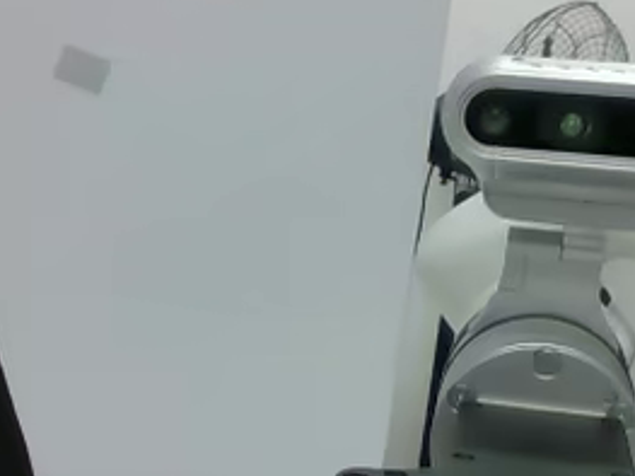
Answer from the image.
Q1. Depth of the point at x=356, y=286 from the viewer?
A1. Estimated at 83.8 cm.

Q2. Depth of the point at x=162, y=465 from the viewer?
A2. Estimated at 85.1 cm.

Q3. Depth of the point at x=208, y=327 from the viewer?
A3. Estimated at 84.4 cm.

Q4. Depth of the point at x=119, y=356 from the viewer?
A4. Estimated at 84.8 cm.

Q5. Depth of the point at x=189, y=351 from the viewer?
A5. Estimated at 84.6 cm.

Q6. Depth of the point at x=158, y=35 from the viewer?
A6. Estimated at 83.2 cm.

